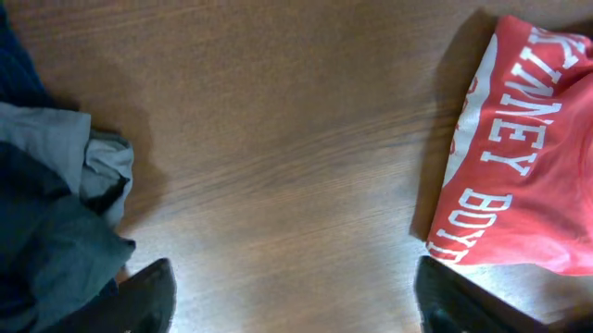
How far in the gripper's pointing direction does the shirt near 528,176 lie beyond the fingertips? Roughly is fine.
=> 173 mm
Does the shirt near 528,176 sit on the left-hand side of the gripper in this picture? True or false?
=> False
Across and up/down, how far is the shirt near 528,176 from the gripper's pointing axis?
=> 213 mm to the right, 56 mm down
